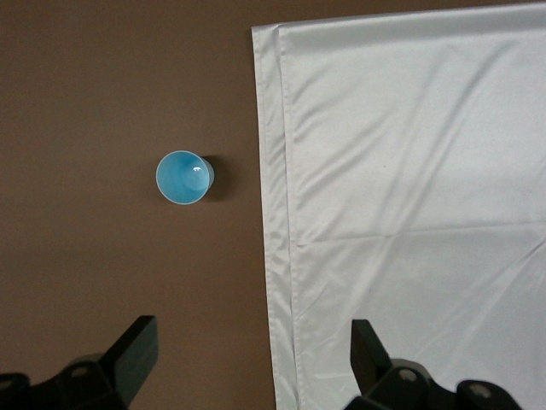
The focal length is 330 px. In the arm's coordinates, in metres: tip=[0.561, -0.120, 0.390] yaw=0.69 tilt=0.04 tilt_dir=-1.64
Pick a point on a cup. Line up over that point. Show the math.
Cup: pixel (183, 178)
Where the gripper would land: (277, 217)
Offset right in the image ≈ -0.153 m
Offset up in the image ≈ 0.069 m
Image right, in the arm's axes = (cos(yaw), sin(yaw)) = (cos(0.69), sin(0.69)) = (0.771, 0.637)
Image up, in the arm's axes = (-sin(yaw), cos(yaw)) = (-0.637, 0.771)
Move = offset right × image right + offset up × image up = -0.153 × (0.771, 0.637) + 0.069 × (-0.637, 0.771) = (-0.162, -0.044) m
New position = tip + move = (0.561, -0.120) + (-0.162, -0.044) = (0.399, -0.164) m
Distance to move = √((-0.162)² + (-0.044)²) = 0.168 m
Lined up already (within 0.02 m)? 0.168 ≥ 0.02, so no
